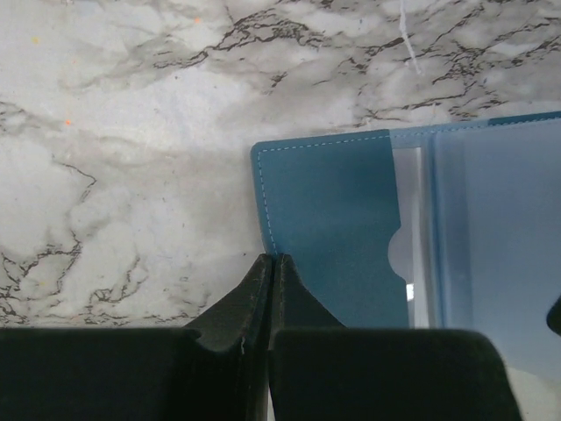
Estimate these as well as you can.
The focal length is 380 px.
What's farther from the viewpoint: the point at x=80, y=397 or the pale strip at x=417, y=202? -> pale strip at x=417, y=202
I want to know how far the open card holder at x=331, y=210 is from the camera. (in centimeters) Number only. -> 15.7
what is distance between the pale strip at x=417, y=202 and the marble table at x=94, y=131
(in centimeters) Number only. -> 13.6
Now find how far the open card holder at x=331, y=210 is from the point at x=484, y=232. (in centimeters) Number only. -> 7.0
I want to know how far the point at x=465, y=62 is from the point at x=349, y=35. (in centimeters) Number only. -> 5.1
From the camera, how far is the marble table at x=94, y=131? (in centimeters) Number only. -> 15.1
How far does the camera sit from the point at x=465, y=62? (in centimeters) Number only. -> 15.9
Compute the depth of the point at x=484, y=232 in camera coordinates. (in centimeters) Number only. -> 16.3
